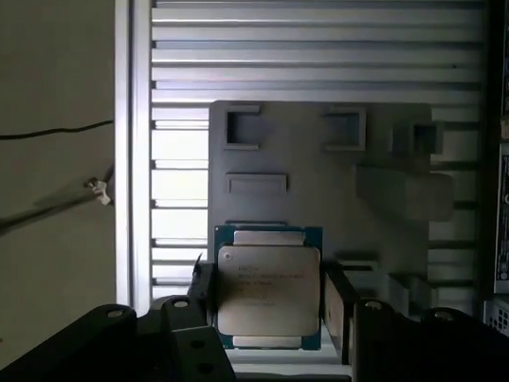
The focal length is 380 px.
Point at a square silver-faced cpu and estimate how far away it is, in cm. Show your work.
Pixel: (268, 290)
Edge pixels: (268, 245), (268, 336)
Size in pixels = 336 - 245 = 91 px
Physical size ≈ 3.9 cm
Distance from the camera = focal length * physical size / size in pixels = 380 * 3.9 / 91 = 16.3 cm
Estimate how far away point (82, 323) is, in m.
0.099
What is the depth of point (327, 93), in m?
0.368
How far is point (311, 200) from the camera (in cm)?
36.6
